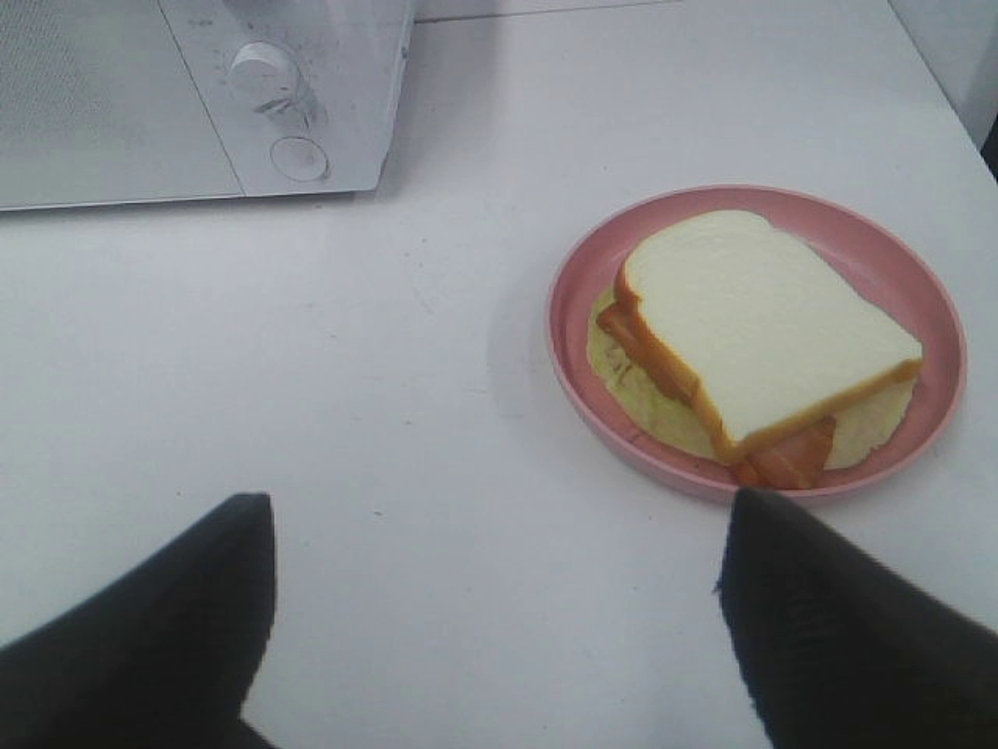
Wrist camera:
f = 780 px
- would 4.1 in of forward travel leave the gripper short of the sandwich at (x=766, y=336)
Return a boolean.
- true
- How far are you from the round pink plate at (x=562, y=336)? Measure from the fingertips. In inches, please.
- ~12.1 in
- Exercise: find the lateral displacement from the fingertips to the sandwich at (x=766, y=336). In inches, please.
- right: 5.2 in
